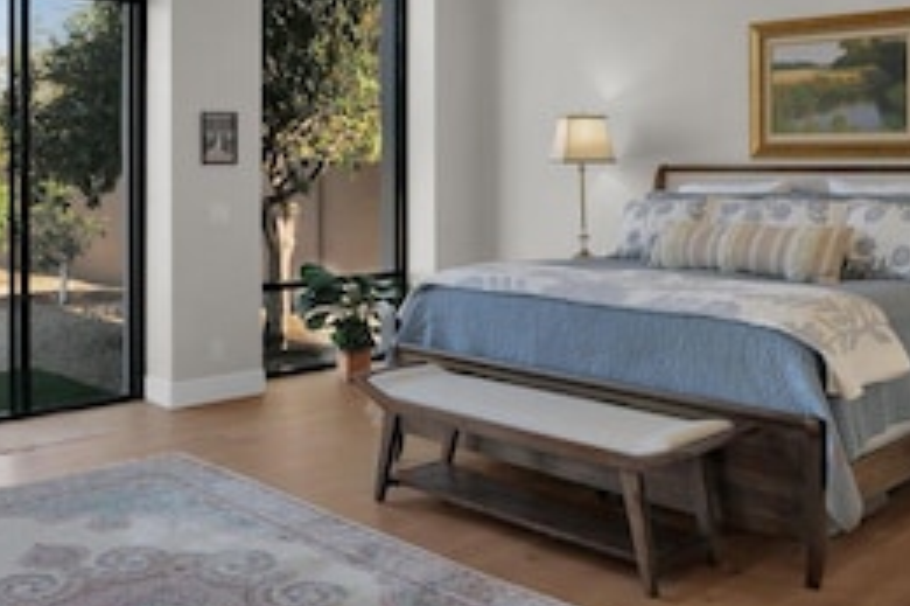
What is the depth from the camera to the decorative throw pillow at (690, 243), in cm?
462.5
